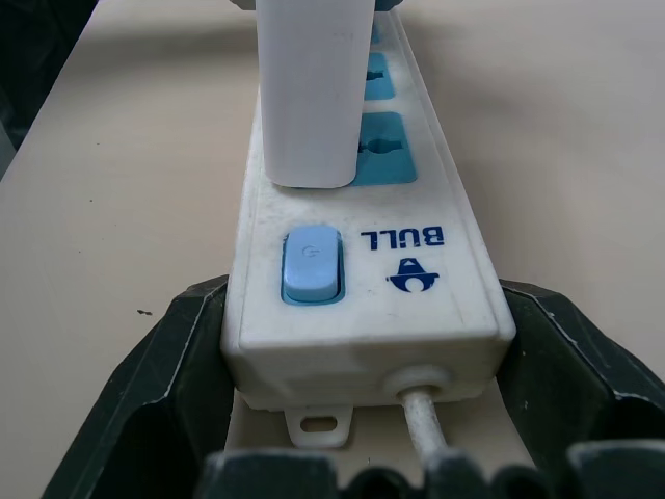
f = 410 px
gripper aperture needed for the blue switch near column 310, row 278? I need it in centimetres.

1.1 centimetres

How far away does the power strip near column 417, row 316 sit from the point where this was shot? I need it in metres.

0.074 metres

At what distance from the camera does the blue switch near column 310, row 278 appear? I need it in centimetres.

7.7 centimetres

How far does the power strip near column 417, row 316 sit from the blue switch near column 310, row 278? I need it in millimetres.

21 millimetres

